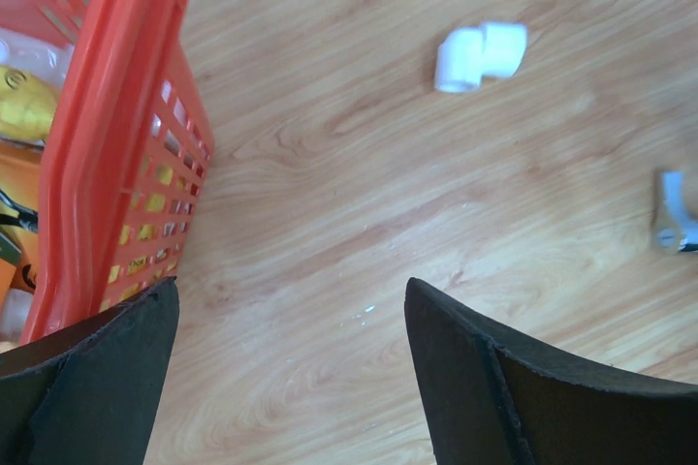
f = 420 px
Figure out the distance from the fingertips to the white elbow fitting. Answer in cm. Number only.
25.9
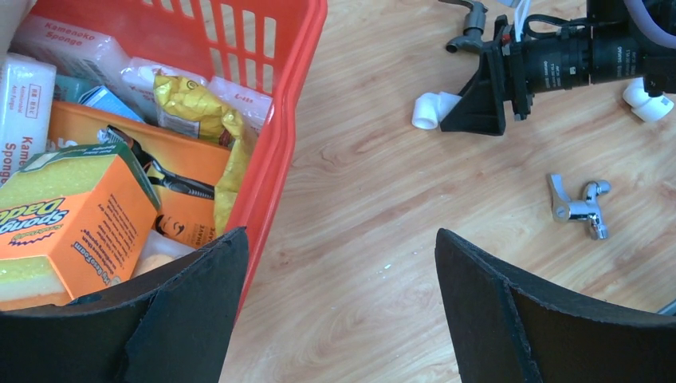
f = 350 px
Figure out the distance from the fingertips to the silver faucet at (569, 211). Answer in cm. Number only.
40.3
